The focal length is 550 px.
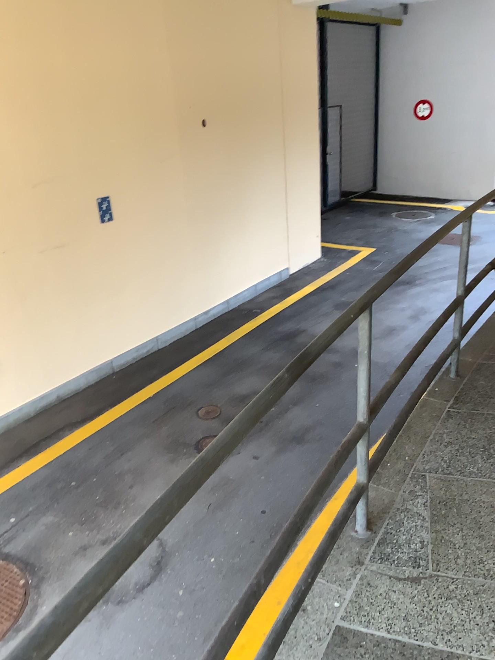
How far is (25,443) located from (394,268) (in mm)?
3549

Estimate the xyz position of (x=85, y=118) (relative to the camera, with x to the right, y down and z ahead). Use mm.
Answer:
(-1375, -1740, 4676)

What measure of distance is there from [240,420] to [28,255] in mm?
3967

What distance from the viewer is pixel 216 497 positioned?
363 cm

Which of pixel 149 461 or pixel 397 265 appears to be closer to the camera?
pixel 397 265

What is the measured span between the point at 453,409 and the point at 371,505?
850 mm

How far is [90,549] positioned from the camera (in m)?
3.31

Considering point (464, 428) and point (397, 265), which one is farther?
point (464, 428)

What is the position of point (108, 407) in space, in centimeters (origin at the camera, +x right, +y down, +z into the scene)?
(-122, 75, 486)

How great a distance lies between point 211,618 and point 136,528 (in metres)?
2.33

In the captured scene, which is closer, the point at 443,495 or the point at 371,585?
the point at 371,585

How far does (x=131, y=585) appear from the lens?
2977 millimetres

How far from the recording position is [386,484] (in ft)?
7.50

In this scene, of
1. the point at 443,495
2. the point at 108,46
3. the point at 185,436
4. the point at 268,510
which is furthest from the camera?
the point at 108,46

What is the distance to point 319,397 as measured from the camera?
15.2 ft

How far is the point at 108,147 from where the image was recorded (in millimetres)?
4902

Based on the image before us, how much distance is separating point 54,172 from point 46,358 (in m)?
1.59

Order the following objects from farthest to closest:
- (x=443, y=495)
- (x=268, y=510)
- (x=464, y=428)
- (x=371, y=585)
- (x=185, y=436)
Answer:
(x=185, y=436), (x=268, y=510), (x=464, y=428), (x=443, y=495), (x=371, y=585)

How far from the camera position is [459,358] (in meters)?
3.25

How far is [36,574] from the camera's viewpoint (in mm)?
3125

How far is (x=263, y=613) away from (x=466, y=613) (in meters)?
0.66

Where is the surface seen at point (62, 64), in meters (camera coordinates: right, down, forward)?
(-1.48, -2.08, 4.41)

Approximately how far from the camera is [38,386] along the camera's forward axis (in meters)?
4.83
